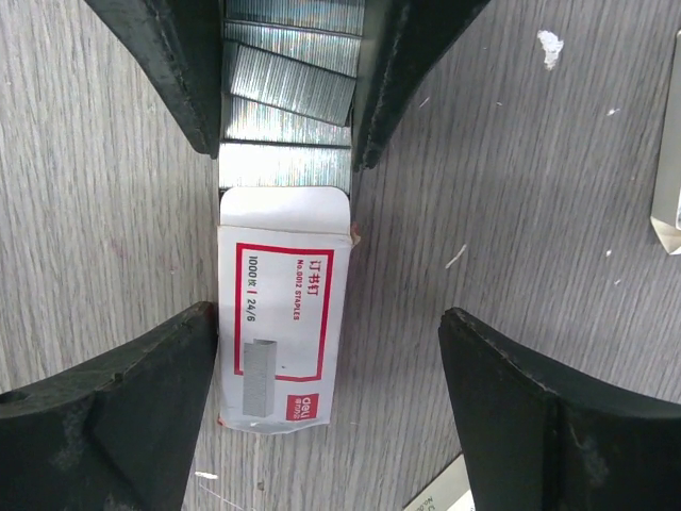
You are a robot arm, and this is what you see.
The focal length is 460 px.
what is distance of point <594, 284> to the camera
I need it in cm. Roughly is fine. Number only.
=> 15
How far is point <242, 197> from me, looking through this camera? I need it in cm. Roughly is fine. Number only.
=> 12
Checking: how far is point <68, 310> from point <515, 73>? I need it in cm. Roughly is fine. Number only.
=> 15
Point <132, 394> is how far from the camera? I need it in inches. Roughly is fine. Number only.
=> 3
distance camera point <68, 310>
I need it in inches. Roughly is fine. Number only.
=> 6
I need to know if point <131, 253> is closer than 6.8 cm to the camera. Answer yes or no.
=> no
